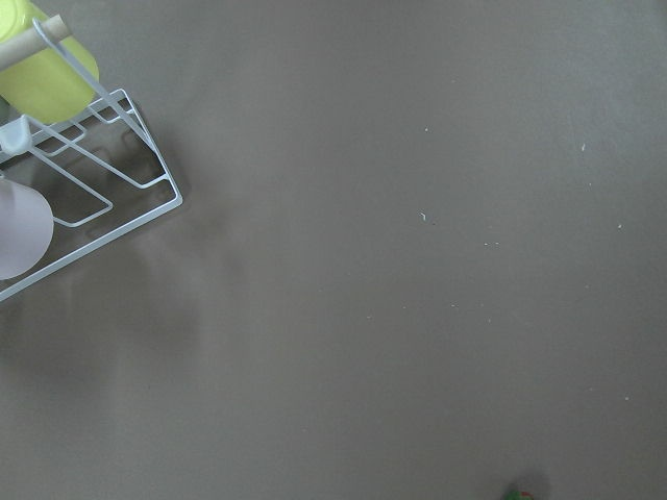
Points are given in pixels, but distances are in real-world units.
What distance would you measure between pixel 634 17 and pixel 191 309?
0.521m

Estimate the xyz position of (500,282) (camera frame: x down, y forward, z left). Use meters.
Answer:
(0.027, 0.432, -0.148)

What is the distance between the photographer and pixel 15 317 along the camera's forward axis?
0.444 m

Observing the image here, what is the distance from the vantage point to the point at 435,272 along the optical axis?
0.436 meters

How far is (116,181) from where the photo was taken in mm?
466

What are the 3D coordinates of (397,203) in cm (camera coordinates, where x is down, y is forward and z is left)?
(-4.6, 45.2, -5.9)

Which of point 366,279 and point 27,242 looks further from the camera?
point 366,279

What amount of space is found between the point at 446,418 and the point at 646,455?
0.165 m

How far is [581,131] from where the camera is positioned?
1.509 feet

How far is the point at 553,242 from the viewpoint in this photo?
1.436ft

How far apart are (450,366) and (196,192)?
283 mm

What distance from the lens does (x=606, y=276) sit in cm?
42.9

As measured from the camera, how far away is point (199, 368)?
427 millimetres

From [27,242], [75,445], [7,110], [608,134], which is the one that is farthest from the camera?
[608,134]

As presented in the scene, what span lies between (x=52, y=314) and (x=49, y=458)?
0.411 feet

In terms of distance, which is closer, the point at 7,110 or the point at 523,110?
the point at 7,110

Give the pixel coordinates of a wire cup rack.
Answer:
(73, 177)

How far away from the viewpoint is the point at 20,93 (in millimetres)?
356
